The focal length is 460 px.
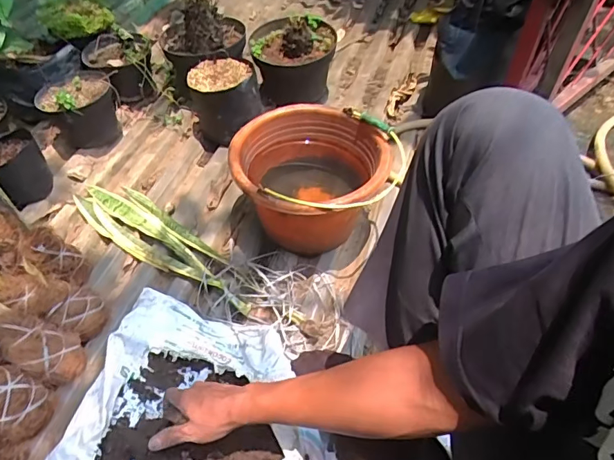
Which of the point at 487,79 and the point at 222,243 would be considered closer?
the point at 222,243

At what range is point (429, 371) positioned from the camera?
420 millimetres

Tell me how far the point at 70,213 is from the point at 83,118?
24.2 cm

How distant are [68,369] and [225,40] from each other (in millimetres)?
876

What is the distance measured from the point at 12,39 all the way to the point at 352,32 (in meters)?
0.952

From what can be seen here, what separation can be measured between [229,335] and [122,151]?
60.7 cm

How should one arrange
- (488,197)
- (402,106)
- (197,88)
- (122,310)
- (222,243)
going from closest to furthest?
(488,197) → (122,310) → (222,243) → (197,88) → (402,106)

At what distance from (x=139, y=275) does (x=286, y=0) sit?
126.5 cm

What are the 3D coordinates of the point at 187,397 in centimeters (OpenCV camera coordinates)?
(-15.7, 21.8, 59.5)

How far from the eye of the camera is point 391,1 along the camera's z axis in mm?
1566

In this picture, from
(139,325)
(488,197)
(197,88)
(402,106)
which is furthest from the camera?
(402,106)

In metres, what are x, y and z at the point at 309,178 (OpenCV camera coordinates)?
(0.004, -0.108, 0.967)

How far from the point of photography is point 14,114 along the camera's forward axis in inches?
44.07

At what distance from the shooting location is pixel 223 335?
2.434 feet

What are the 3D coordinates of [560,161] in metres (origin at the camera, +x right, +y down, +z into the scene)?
(0.204, -0.055, 0.381)

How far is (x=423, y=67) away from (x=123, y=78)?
0.833 meters

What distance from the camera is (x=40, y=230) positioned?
0.738 meters

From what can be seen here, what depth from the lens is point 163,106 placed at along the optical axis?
3.936 feet

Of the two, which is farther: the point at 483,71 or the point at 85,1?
the point at 85,1

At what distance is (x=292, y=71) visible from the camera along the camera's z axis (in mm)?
1138

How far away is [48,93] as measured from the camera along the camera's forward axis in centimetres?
108.1

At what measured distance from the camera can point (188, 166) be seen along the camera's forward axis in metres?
1.056

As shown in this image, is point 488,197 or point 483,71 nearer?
point 488,197
